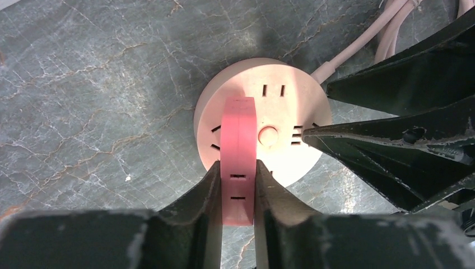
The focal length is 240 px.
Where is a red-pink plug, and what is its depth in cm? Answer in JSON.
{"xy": [238, 152], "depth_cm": 10.7}
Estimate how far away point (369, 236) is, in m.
0.033
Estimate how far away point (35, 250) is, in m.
0.032
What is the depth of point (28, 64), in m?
0.146
